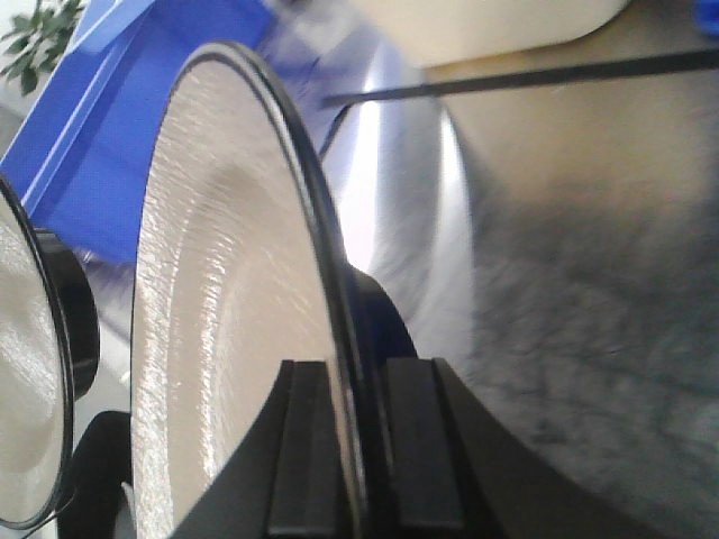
Query: how far away is the point at x=492, y=134 from the camera in this shot
In mm, please. Tell me briefly.
Result: Estimated at 453 millimetres.
Query: how far away is the point at x=274, y=310 from the camera in this shot
In mm, please. Tell me briefly.
Result: Estimated at 183 millimetres.
Query: how far away is the point at x=249, y=43 from the camera in this shot
In mm, please. Tell me briefly.
Result: Estimated at 818 millimetres.
Query: how far away is the point at x=703, y=496 from the camera in this shot
In mm, please. Tell me briefly.
Result: Estimated at 259 millimetres.
